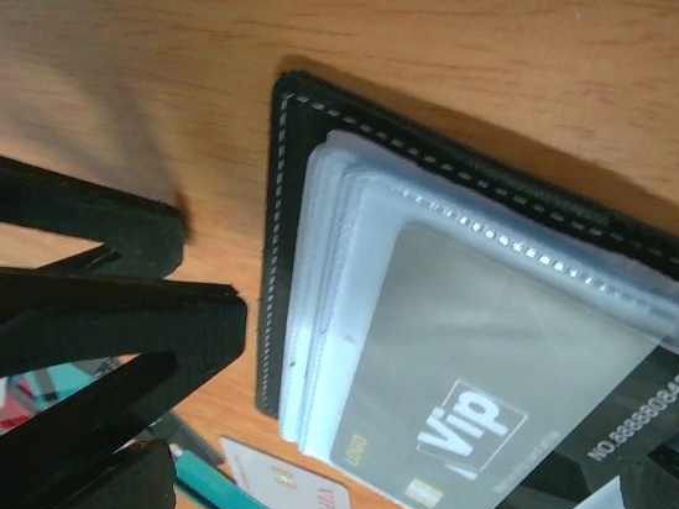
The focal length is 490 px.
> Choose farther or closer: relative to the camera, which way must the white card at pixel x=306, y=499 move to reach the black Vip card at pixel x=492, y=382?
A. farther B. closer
B
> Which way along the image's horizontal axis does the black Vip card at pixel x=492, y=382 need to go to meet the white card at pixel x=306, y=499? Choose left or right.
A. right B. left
B
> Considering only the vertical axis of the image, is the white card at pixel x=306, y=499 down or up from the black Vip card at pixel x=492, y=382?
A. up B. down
B
